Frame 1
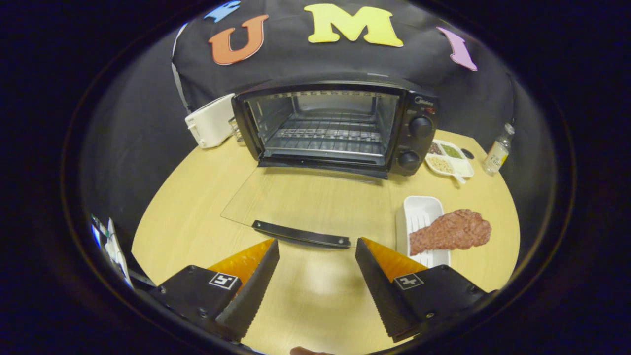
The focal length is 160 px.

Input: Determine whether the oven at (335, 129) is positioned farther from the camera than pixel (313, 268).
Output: Yes.
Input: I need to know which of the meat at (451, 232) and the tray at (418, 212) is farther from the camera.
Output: The tray.
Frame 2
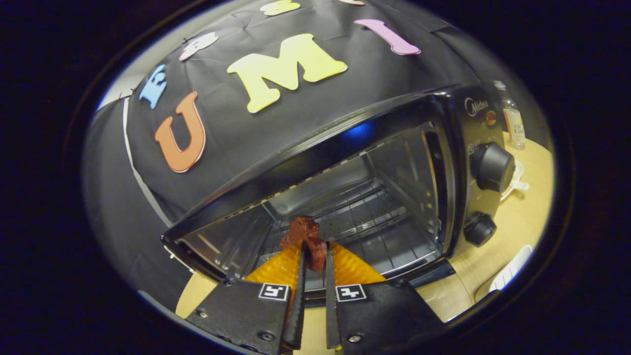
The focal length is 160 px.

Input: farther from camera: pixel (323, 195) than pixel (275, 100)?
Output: No.
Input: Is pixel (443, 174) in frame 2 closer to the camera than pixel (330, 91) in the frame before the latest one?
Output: Yes.
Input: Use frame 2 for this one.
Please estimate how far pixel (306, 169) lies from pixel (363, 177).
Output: 25.3 centimetres.
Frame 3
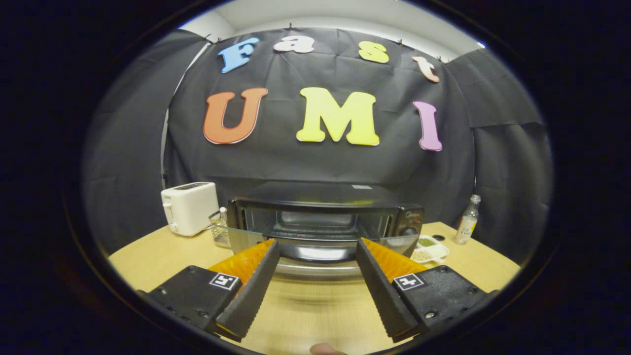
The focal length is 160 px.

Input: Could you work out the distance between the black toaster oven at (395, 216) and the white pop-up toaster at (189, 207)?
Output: 52.2 centimetres.
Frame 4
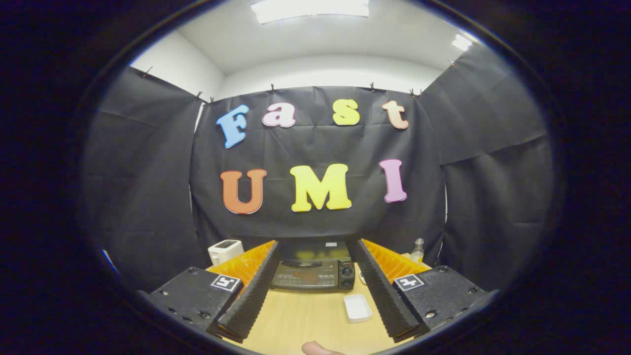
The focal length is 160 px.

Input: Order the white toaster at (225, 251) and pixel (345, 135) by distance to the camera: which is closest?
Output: The white toaster at (225, 251).
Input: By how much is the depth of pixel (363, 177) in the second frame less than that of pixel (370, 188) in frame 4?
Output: 62.2 centimetres.
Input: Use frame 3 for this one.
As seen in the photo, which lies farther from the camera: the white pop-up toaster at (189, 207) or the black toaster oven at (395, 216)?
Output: The white pop-up toaster.
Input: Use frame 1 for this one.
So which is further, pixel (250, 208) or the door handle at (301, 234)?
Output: Pixel (250, 208).
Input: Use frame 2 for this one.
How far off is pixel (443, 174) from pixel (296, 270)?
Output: 12.1 centimetres.
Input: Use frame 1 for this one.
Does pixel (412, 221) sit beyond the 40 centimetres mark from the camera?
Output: No.
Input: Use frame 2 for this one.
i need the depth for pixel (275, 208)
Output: 31.6 centimetres.
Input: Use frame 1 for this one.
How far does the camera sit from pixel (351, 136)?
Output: 34.9 centimetres.
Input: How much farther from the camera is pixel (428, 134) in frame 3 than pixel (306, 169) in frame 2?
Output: 54.4 centimetres.
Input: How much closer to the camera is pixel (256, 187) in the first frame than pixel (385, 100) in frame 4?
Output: 74.6 centimetres.
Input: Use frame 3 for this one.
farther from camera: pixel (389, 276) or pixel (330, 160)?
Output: Pixel (330, 160).
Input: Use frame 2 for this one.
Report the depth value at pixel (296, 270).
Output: 9.2 centimetres.
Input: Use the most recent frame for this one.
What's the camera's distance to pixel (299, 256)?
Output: 54.1 centimetres.
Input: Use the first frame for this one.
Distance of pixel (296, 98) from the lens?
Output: 38.6 centimetres.
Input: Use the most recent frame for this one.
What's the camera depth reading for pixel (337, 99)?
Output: 105.2 centimetres.
